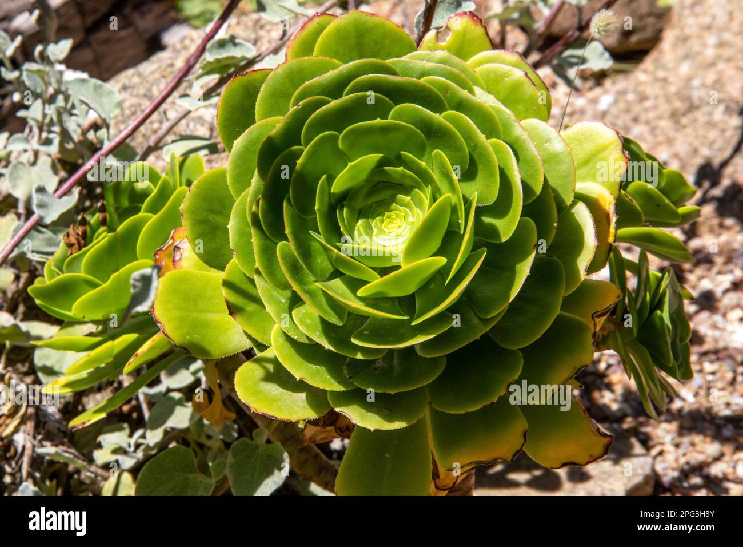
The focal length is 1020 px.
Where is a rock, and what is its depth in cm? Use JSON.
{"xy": [574, 480], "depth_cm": 68.6}
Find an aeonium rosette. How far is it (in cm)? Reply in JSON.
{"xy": [419, 257], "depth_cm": 45.0}
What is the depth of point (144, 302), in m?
0.473
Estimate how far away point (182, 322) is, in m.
0.480
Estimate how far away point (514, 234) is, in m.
0.458
